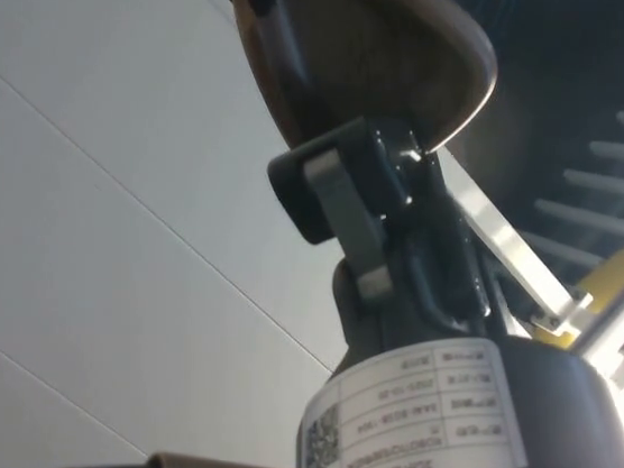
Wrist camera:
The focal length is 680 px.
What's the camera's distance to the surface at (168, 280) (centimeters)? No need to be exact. ~146 cm
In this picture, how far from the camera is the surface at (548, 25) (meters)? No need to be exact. ~3.66 m
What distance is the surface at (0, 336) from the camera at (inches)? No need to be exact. ~56 in
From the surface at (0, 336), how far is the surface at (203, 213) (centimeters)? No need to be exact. ~49 cm
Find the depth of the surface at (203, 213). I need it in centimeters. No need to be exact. ~142 cm
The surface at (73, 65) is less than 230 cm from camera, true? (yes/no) yes
